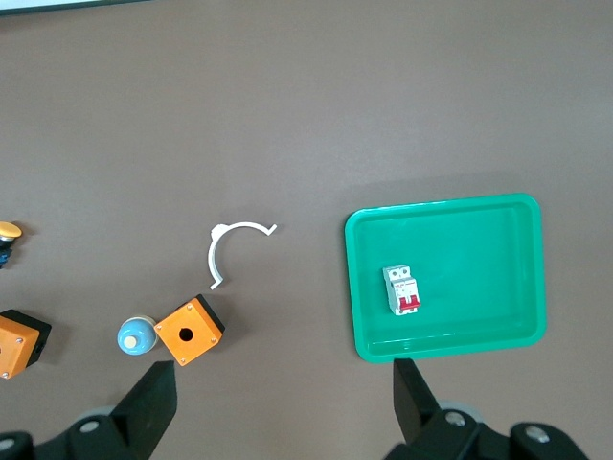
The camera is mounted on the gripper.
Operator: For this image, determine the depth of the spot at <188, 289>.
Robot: about 641 millimetres
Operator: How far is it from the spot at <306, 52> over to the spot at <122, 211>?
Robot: about 412 millimetres
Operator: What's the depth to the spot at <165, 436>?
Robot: about 661 millimetres
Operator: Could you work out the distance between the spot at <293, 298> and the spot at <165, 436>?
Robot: about 343 millimetres
